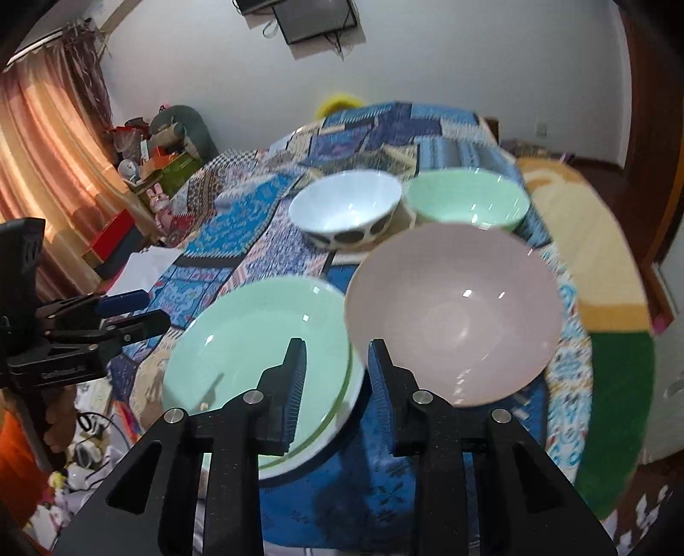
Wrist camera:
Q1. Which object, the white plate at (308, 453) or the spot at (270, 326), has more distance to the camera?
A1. the spot at (270, 326)

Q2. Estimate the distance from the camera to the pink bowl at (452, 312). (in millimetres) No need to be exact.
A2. roughly 204 mm

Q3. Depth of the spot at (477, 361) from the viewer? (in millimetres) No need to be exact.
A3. roughly 166 mm

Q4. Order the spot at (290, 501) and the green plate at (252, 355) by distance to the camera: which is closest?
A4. the spot at (290, 501)

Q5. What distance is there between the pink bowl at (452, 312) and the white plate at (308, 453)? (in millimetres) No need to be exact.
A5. roughly 155 mm

